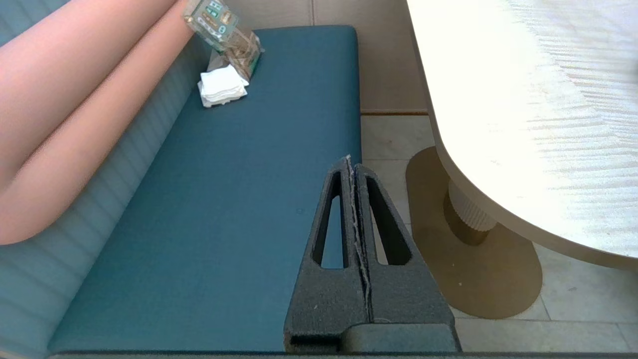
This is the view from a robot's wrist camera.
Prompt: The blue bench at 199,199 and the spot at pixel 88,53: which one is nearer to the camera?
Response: The spot at pixel 88,53

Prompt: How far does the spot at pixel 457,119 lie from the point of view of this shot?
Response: 39.4 cm

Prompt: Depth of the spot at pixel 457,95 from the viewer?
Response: 42.7 cm

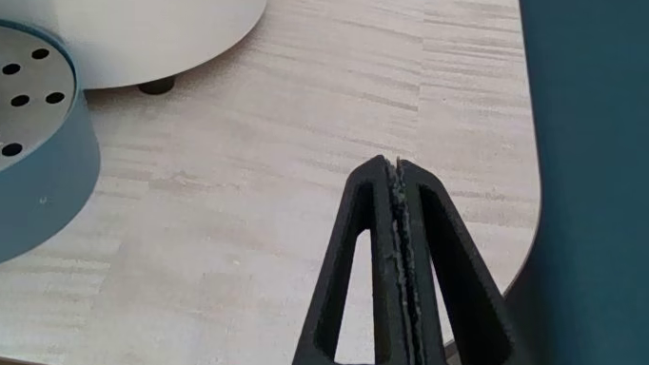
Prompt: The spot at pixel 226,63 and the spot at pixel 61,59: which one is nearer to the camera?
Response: The spot at pixel 61,59

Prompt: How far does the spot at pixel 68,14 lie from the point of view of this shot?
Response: 29.8 cm

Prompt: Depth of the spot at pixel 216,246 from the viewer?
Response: 28.3 cm

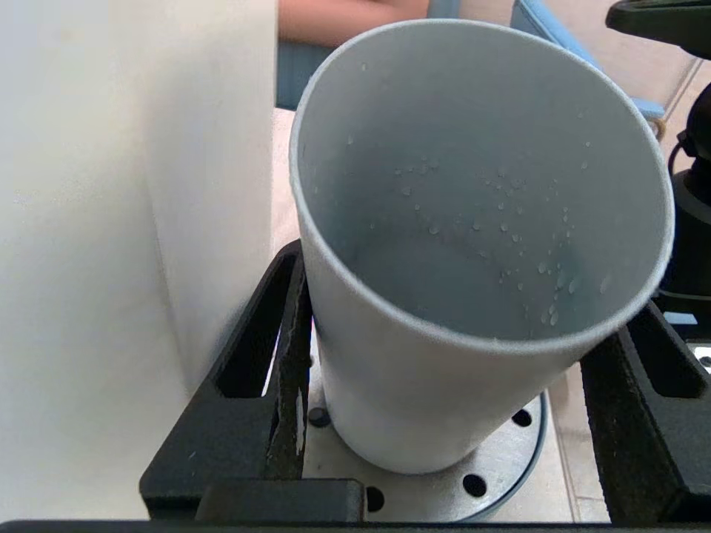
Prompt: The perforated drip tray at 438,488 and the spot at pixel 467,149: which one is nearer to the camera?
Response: The spot at pixel 467,149

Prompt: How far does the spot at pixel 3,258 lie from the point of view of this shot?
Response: 8.9 cm

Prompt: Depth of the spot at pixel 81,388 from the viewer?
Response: 12.1 cm

